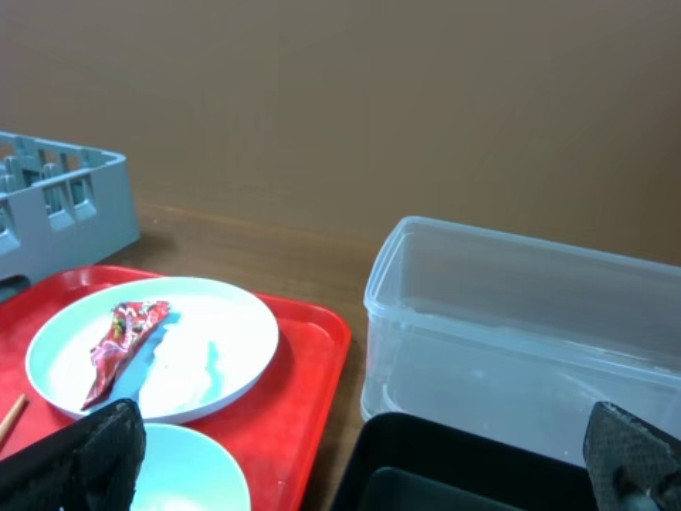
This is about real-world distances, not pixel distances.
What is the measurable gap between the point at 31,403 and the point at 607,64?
0.61 metres

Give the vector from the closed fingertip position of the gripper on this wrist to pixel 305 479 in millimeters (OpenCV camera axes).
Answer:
(-26, 100, 184)

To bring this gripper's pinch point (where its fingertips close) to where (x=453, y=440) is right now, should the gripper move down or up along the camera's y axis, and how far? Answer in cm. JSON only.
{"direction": "down", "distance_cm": 8.2}

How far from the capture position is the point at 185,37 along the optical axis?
0.58 metres

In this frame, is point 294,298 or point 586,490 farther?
point 294,298

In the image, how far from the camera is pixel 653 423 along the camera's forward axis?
0.874ft

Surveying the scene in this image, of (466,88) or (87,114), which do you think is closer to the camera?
(466,88)

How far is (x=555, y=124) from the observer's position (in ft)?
1.71

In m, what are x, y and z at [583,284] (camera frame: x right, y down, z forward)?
(0.226, 0.027, 0.415)

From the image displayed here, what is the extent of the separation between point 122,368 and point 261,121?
0.36m

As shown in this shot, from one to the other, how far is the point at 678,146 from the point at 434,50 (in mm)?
298

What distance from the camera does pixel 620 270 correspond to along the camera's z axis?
15.76 inches

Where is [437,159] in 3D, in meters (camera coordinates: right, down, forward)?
(0.122, -0.120, 0.571)

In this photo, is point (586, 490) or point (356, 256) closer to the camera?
point (586, 490)

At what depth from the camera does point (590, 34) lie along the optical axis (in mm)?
475

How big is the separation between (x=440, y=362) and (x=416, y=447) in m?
0.06

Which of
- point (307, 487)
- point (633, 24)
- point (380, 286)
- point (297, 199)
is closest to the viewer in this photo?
point (307, 487)

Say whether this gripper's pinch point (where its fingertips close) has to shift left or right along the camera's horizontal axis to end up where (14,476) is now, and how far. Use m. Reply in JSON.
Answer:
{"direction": "left", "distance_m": 0.049}

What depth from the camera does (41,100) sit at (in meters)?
0.68

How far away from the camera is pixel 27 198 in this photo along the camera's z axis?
0.43 m

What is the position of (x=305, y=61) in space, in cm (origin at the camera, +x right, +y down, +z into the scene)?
(-4.2, -23.5, 56.0)

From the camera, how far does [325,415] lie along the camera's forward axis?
331 mm

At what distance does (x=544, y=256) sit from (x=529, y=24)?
0.26 metres

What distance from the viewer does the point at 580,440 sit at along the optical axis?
28.5cm

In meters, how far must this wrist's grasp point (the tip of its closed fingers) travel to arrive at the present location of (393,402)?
0.24

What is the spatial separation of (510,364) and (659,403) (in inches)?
3.45

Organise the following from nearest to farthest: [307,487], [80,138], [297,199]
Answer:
1. [307,487]
2. [297,199]
3. [80,138]
